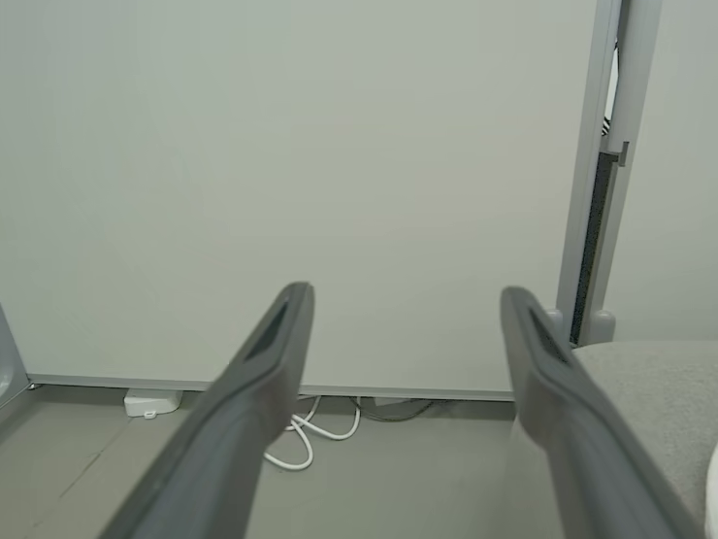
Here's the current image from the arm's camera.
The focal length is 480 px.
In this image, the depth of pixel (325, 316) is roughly seventy-nine centimetres.
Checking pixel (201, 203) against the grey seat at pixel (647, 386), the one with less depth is the grey seat at pixel (647, 386).
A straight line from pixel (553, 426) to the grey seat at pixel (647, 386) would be thirty-seven centimetres long.
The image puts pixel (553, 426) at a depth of seven centimetres.
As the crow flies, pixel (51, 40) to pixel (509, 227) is sixty-eight centimetres.
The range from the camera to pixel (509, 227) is sixty-nine centimetres.
